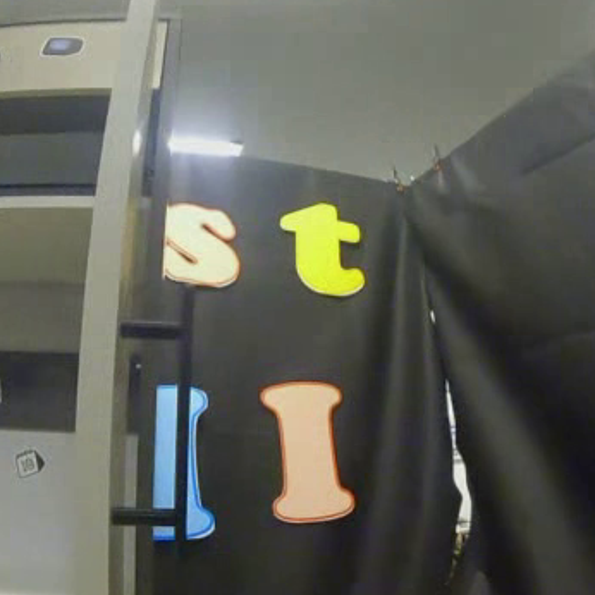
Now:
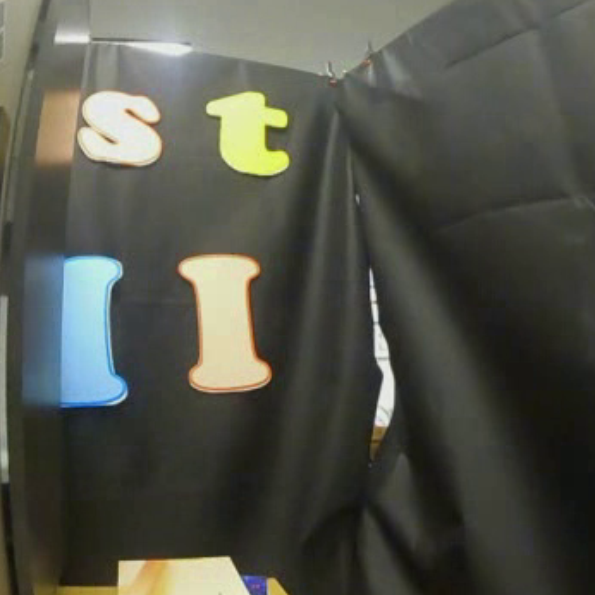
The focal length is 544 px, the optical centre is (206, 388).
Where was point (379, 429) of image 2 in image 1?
[458, 550]
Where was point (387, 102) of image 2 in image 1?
[460, 212]
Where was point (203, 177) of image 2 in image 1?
[281, 299]
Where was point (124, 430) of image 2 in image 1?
[210, 565]
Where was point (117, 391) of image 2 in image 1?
[204, 524]
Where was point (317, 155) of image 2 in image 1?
[389, 270]
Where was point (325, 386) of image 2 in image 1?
[406, 512]
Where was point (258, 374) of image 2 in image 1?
[342, 502]
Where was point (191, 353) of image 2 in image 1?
[275, 484]
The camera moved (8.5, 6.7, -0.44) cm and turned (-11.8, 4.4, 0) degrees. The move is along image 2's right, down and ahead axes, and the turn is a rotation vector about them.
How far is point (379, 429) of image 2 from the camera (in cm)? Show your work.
Match in image 1: (458, 550)
Lens distortion: too large to triangulate
Depth ≈ 116.6 cm
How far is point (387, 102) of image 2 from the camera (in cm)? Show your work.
Match in image 1: (460, 212)
Lens distortion: too large to triangulate
Depth ≈ 100.2 cm
